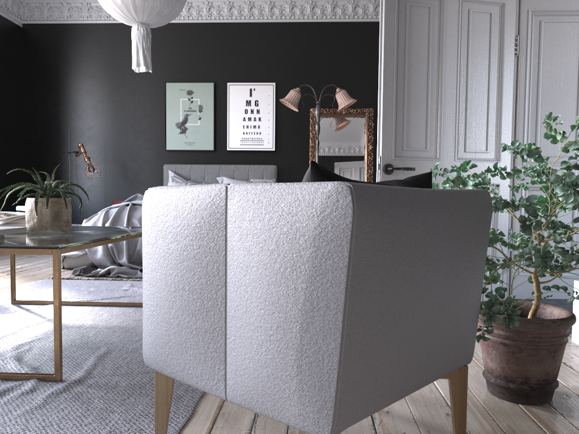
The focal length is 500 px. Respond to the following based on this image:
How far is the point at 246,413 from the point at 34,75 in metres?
8.02

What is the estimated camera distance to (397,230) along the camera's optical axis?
3.62ft

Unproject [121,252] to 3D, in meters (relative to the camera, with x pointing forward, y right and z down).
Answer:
(5.09, -1.70, 0.26)

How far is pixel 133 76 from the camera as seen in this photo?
797 centimetres

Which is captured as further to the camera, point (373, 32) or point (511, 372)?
point (373, 32)

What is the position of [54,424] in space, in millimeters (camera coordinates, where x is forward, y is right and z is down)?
(1673, -784, 660)

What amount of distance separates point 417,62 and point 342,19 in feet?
15.1

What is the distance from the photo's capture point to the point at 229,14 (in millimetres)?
7785

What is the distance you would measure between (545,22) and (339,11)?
4443 mm

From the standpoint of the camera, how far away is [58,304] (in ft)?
6.70

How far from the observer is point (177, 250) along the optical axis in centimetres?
135

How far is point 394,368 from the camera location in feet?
3.85

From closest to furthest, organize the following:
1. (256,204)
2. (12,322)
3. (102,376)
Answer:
(256,204) < (102,376) < (12,322)

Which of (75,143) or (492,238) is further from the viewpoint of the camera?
(75,143)

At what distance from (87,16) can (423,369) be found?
8.34 metres

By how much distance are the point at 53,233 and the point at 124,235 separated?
1.24 ft

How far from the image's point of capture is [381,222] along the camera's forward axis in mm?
1060

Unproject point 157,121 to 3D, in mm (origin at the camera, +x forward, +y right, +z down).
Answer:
(7987, -2103, -1687)

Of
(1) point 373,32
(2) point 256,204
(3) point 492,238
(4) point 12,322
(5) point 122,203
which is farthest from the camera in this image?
(1) point 373,32

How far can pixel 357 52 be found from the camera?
7.77m

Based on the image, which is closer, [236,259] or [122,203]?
[236,259]

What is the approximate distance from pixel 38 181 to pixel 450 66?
2.84 metres

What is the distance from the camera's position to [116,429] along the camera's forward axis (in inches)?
64.8
